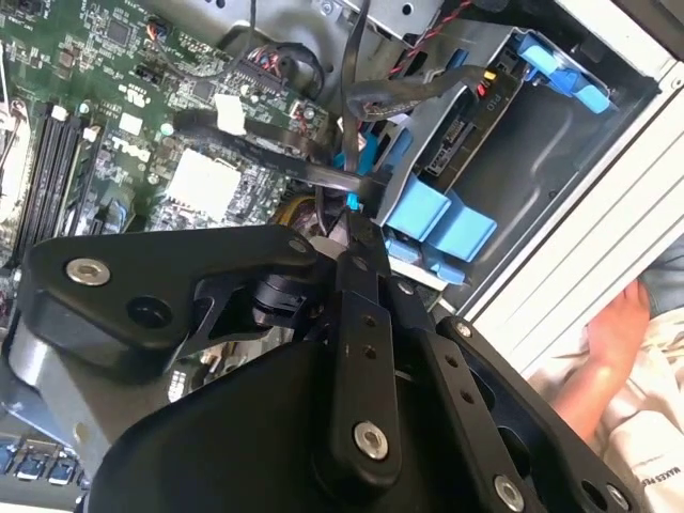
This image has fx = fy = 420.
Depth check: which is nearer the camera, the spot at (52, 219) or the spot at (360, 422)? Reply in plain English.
That would be the spot at (360, 422).

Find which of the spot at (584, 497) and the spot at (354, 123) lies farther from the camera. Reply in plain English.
That would be the spot at (354, 123).

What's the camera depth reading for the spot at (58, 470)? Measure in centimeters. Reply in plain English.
Maybe 30.5 cm.

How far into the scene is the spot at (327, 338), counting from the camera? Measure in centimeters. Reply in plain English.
The depth is 9.4 cm.

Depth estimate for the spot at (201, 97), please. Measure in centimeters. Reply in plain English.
29.2 cm from the camera.

